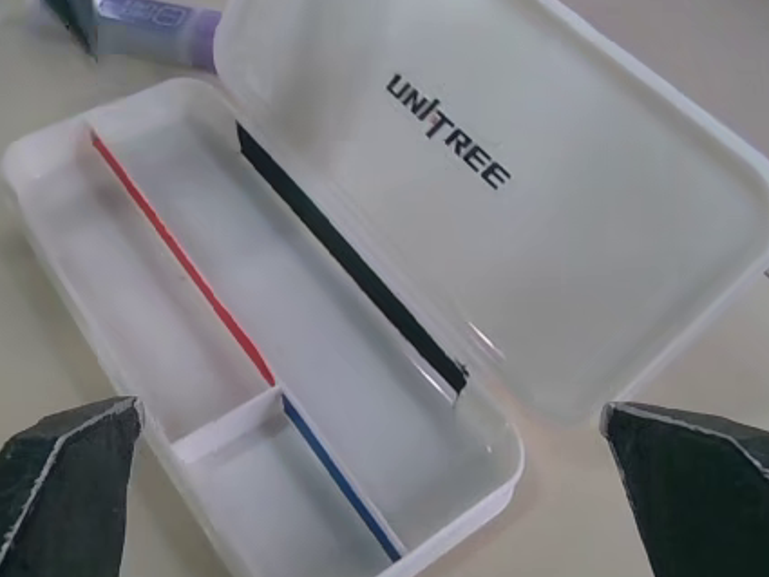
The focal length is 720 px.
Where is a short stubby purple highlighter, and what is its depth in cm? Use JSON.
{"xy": [152, 28], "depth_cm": 29.3}
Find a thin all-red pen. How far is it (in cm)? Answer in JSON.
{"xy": [183, 255], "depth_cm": 23.7}
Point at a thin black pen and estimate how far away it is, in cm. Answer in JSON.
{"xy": [348, 263], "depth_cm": 23.9}
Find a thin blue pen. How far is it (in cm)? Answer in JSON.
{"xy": [341, 480], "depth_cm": 20.4}
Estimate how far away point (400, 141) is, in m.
0.225
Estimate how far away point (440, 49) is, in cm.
21.2
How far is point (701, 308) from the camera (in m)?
0.173
